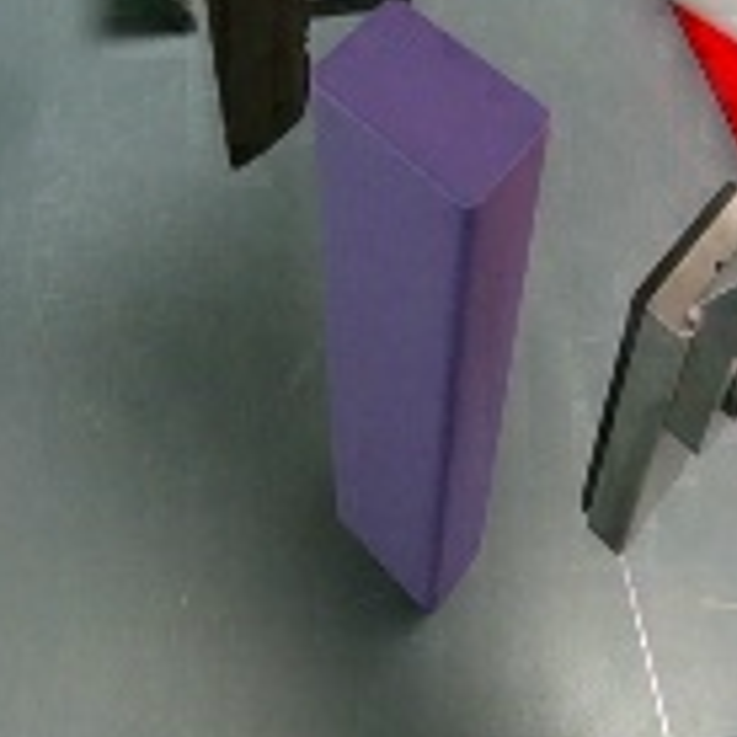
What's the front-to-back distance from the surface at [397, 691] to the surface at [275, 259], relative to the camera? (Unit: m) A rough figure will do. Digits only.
0.06
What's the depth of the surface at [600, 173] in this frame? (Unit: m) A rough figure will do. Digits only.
0.26
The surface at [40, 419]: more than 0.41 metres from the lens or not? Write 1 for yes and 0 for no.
0
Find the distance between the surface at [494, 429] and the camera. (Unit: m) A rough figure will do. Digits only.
0.18
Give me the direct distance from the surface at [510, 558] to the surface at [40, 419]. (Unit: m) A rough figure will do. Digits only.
0.13
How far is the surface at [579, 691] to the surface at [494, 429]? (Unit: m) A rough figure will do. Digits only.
0.05
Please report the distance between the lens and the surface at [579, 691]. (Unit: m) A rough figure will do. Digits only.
0.19
